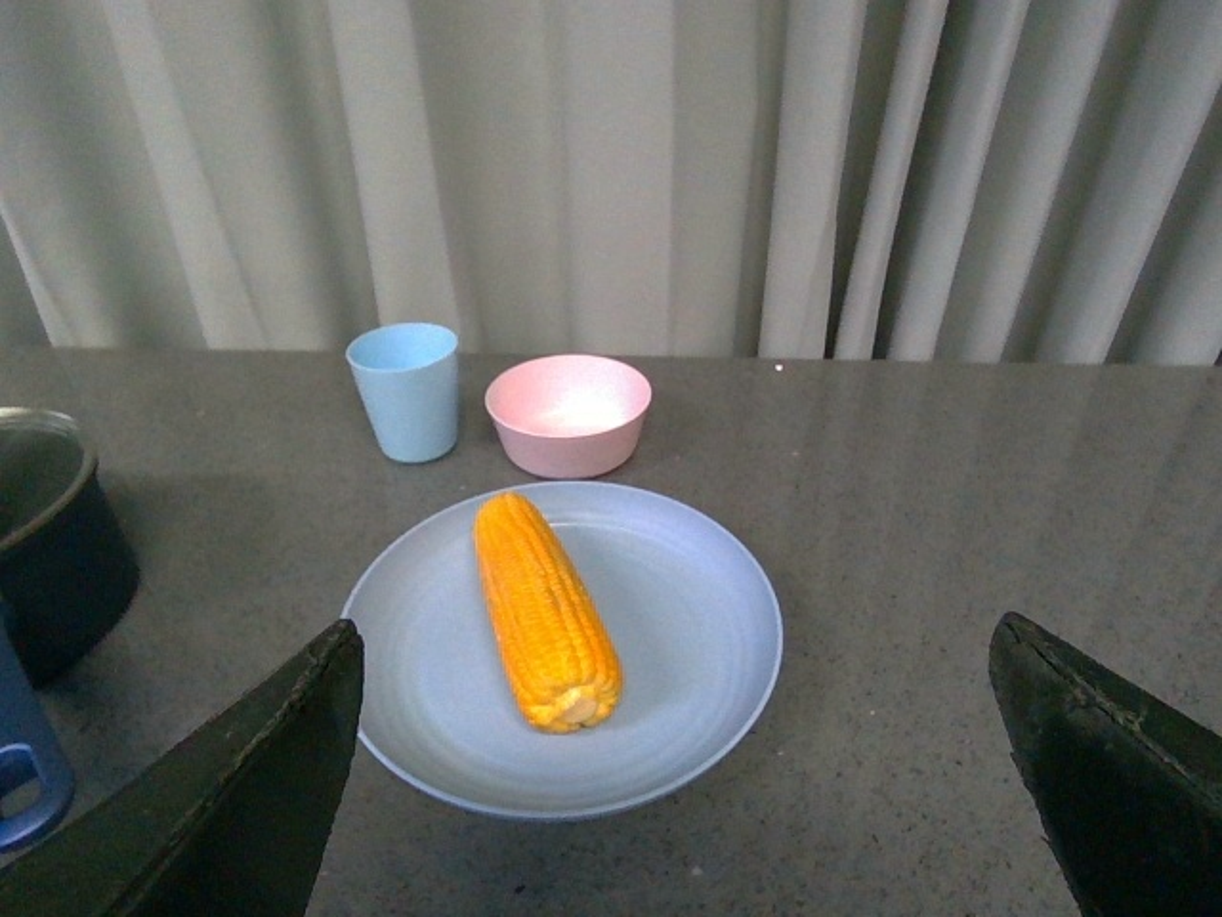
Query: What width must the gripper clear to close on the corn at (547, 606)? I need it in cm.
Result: 5 cm
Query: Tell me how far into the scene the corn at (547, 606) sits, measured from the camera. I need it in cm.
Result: 37 cm
